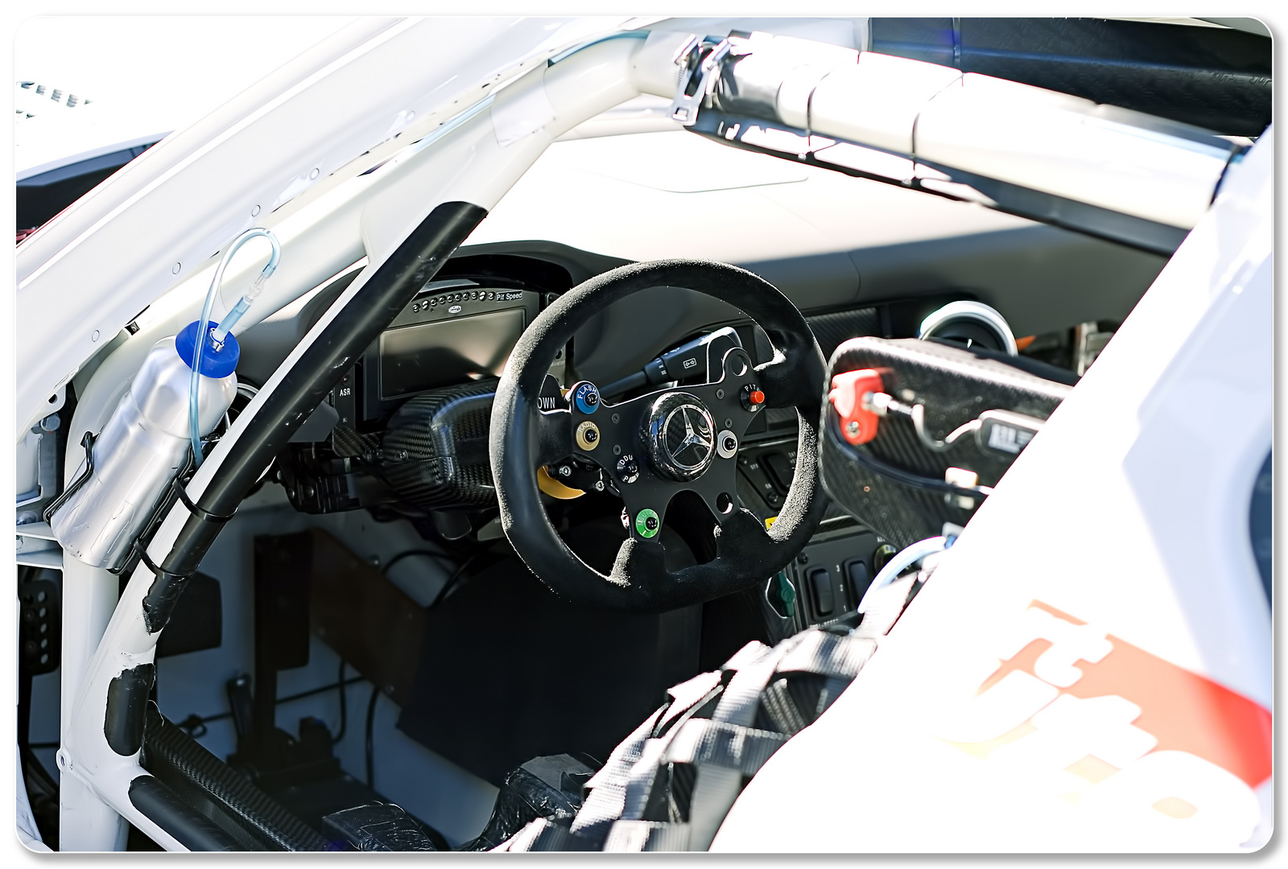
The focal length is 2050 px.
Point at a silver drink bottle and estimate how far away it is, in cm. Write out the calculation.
Pixel: (145, 447)
Endpoints: (75, 555), (214, 323)
Span in the image = √((214 - 75)² + (555 - 323)²) = 270 px
Actual span ≈ 22.8 cm
Distance from the camera = focal length · actual span / span in the image = 2050 · 22.8 / 270 = 173.1 cm
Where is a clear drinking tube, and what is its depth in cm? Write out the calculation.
Pixel: (227, 322)
Endpoints: (193, 461), (261, 227)
Span in the image = √((261 - 193)² + (461 - 227)²) = 244 px
Actual span ≈ 20.4 cm
Distance from the camera = focal length · actual span / span in the image = 2050 · 20.4 / 244 = 171.4 cm
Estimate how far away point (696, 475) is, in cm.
191.5
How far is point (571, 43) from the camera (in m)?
1.72
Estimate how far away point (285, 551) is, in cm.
235.1
